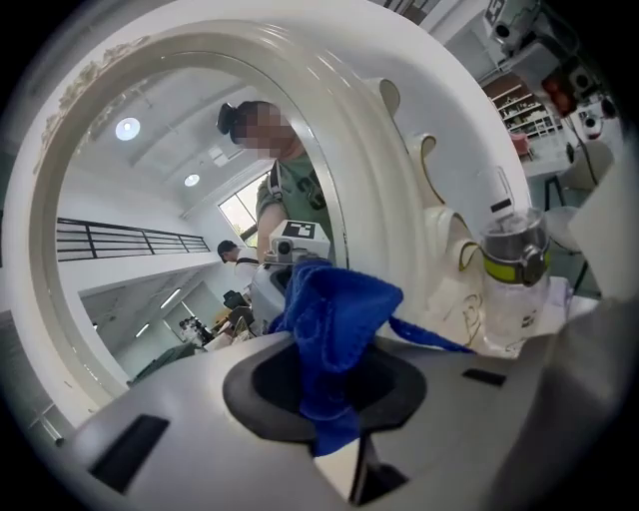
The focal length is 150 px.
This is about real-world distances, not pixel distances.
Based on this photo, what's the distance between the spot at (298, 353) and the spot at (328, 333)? 2.2 cm
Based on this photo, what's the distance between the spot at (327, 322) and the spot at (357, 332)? 1.7 cm
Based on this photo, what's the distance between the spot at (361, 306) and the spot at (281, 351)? 5.0 cm
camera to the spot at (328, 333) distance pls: 7.8 cm
